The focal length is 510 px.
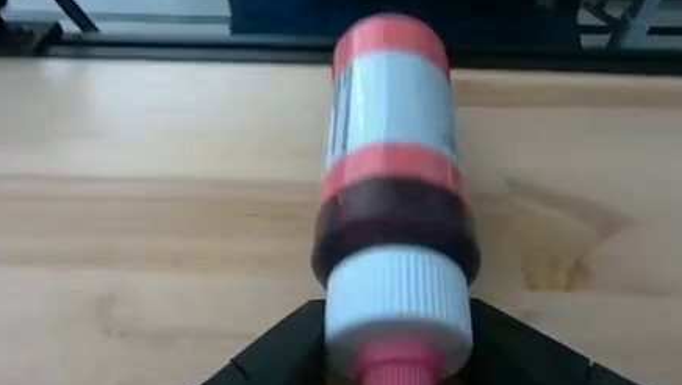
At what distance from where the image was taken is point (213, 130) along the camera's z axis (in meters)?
0.164

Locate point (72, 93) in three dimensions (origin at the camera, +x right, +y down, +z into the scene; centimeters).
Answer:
(-9.3, -3.4, 17.9)

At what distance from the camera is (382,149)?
107mm

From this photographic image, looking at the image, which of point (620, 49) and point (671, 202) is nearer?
point (671, 202)

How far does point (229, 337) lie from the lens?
4.35 inches

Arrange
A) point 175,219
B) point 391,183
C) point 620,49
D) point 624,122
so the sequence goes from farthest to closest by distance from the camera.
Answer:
point 620,49, point 624,122, point 175,219, point 391,183

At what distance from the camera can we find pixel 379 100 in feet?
0.391

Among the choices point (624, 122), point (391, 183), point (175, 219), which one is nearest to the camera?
point (391, 183)

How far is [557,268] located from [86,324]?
0.368ft

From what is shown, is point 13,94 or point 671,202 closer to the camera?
point 671,202

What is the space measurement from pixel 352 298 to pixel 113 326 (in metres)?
0.061

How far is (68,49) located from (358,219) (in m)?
0.159

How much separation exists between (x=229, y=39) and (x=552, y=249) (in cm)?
14.4

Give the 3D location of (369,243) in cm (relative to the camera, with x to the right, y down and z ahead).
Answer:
(0.5, 1.0, 9.4)

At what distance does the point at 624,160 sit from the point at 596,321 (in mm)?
63

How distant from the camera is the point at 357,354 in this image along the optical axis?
8.7 cm

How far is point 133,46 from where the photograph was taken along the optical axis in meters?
0.199

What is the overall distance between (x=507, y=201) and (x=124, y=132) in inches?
4.69

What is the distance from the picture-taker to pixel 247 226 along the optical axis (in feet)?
0.440

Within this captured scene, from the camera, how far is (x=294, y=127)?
164mm

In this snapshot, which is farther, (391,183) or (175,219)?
(175,219)

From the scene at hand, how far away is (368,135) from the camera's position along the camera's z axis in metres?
0.112

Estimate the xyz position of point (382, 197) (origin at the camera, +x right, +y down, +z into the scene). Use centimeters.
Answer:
(0.8, 0.1, 9.7)
